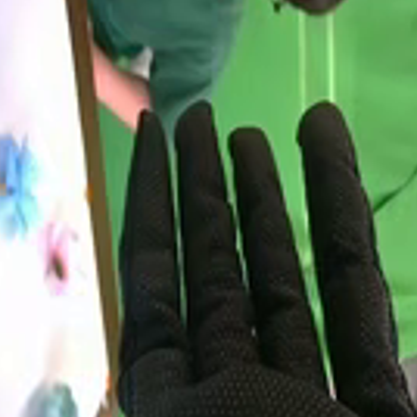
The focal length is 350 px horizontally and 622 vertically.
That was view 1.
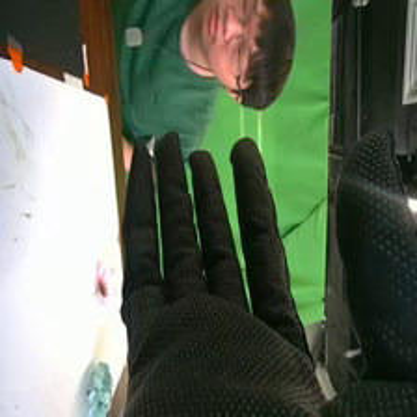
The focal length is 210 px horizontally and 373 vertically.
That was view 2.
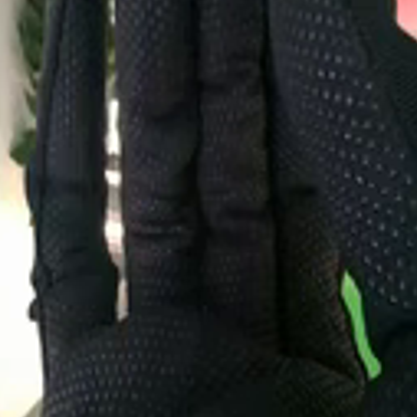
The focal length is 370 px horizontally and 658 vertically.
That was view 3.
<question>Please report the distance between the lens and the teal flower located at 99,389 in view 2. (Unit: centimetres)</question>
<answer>Roughly 28.4 centimetres.</answer>
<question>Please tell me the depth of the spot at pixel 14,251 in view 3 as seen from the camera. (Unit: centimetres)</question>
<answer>Roughly 294.4 centimetres.</answer>
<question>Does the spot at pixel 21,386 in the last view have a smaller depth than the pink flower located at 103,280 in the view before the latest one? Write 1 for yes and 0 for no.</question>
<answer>0</answer>
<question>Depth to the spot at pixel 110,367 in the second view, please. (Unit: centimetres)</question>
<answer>Roughly 35.9 centimetres.</answer>
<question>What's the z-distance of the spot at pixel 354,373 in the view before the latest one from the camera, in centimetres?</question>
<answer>Roughly 244.8 centimetres.</answer>
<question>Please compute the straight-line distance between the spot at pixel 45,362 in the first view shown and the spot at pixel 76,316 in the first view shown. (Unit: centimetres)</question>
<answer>Roughly 6.0 centimetres.</answer>
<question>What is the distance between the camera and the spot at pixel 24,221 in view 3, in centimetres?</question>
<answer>Roughly 301.5 centimetres.</answer>
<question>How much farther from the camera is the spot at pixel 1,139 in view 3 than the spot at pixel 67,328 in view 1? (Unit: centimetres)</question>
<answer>241.4 centimetres.</answer>
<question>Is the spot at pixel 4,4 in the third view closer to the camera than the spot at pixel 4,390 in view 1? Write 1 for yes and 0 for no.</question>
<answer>0</answer>
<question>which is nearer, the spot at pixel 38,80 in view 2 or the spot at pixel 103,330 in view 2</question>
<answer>The spot at pixel 38,80 in view 2.</answer>
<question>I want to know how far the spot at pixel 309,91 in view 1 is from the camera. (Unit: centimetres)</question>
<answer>Roughly 135.5 centimetres.</answer>
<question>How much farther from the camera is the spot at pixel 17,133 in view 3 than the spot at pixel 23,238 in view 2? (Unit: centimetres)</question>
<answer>271.4 centimetres.</answer>
